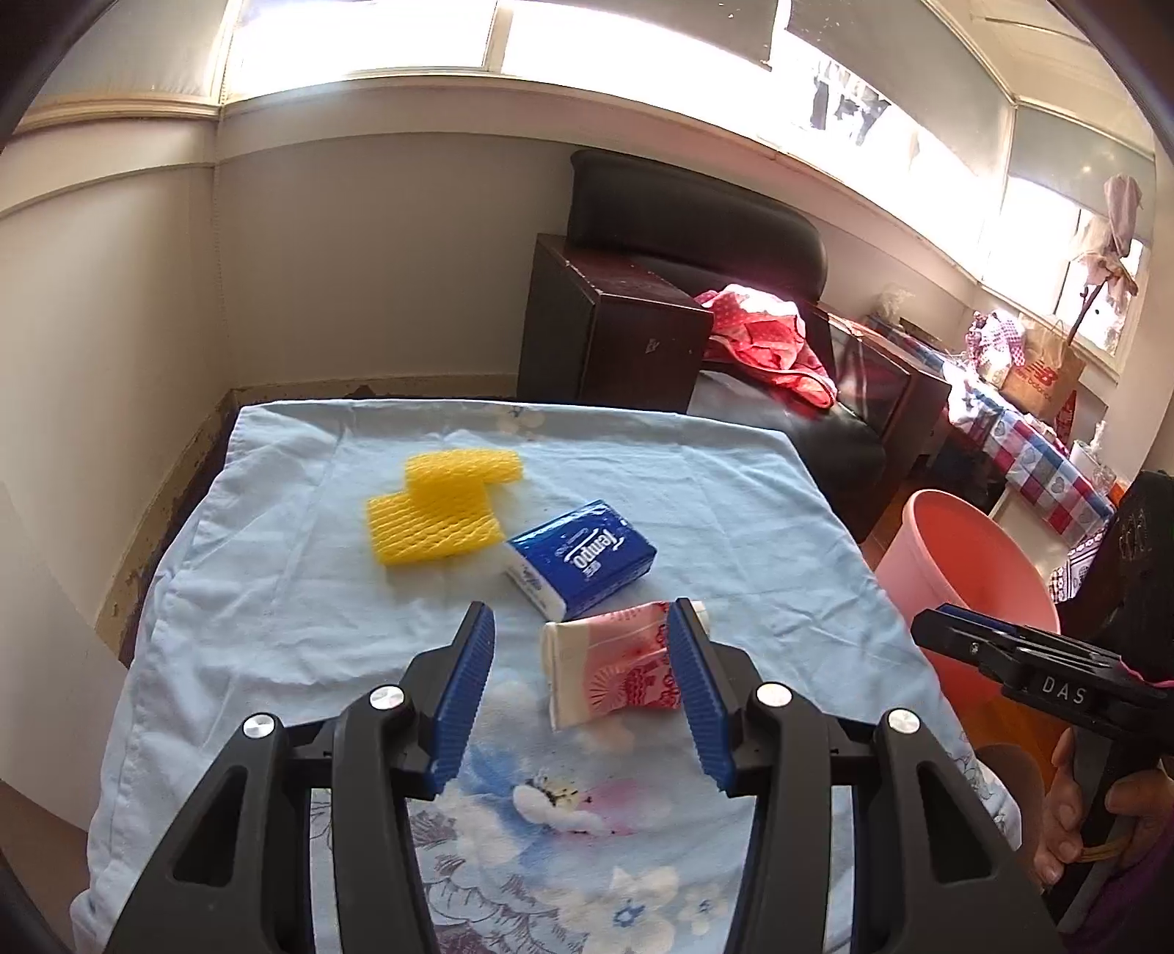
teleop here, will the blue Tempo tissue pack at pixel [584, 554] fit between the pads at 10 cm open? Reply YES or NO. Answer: YES.
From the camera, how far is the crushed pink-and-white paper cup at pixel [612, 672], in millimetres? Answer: It's roughly 192 mm from the lens.
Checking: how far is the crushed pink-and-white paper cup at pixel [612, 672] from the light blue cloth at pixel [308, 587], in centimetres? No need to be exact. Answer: Roughly 18 cm in a straight line.
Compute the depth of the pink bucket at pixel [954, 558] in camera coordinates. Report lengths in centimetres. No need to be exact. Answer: I'd say 39 cm.
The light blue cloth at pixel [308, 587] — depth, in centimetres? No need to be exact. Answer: 22 cm from the camera.
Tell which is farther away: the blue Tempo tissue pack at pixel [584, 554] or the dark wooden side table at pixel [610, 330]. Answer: I think the dark wooden side table.
